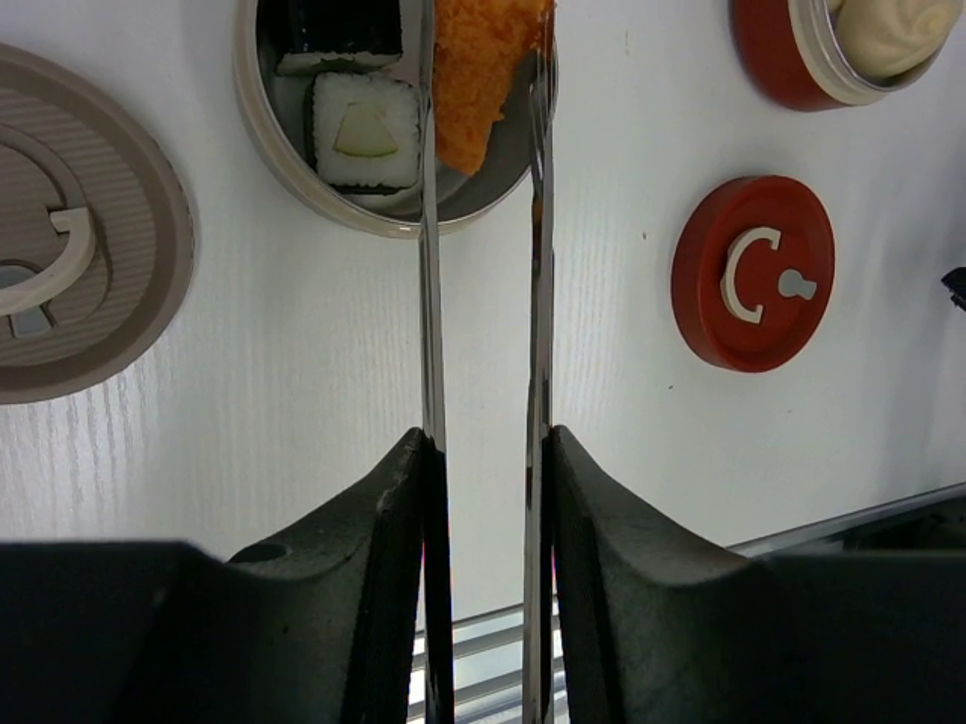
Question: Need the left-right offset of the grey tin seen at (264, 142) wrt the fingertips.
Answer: 2.9 inches to the left

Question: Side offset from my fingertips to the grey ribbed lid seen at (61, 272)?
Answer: 5.3 inches to the left

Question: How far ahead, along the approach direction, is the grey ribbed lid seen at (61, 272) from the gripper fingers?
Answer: 2.4 inches

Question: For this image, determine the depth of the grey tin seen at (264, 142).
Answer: 7.7 inches

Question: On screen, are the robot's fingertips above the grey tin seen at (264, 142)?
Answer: no

